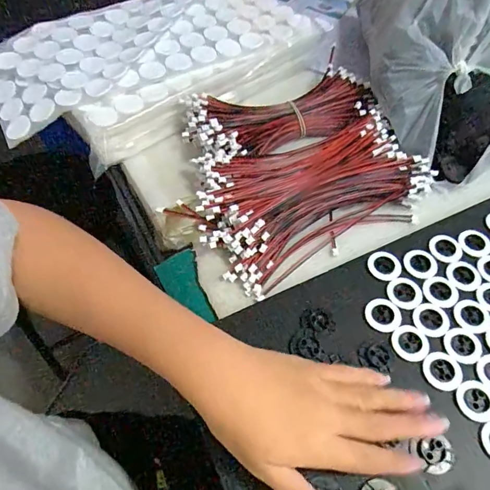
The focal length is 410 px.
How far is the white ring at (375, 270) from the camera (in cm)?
35.6
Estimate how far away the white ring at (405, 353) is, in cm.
32.0
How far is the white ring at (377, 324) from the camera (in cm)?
33.1
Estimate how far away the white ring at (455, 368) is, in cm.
30.8
